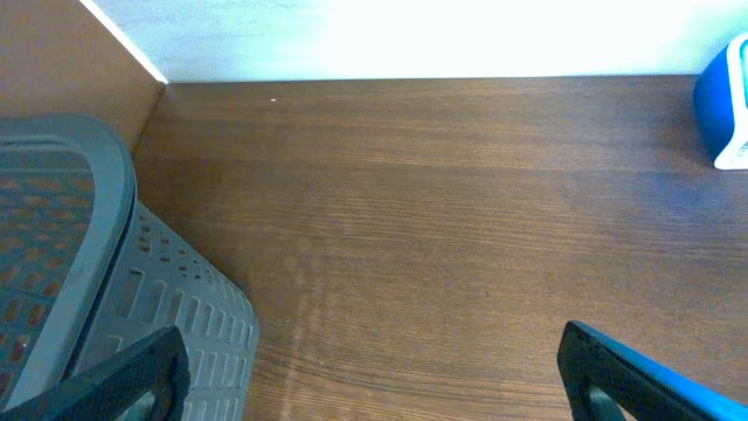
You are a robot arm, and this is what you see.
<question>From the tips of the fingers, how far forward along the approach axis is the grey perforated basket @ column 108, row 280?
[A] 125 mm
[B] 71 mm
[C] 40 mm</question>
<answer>B</answer>
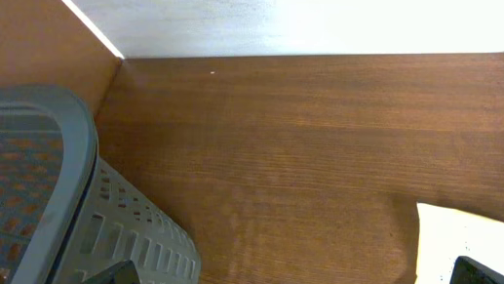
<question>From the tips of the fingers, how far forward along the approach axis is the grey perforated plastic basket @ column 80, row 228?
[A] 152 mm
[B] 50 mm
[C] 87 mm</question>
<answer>C</answer>
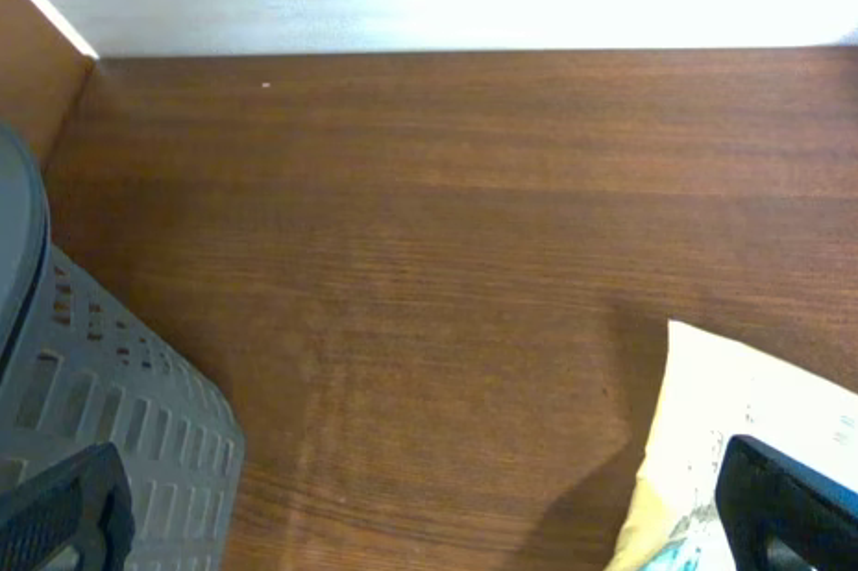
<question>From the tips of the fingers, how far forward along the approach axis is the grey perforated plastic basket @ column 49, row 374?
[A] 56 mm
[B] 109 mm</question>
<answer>B</answer>
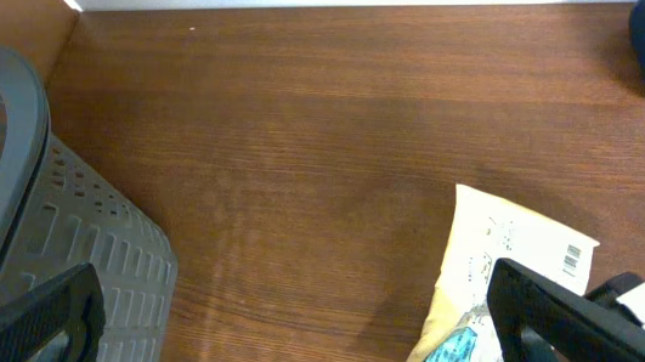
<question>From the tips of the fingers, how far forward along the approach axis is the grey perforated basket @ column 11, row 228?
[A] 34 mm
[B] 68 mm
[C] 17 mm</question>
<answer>B</answer>
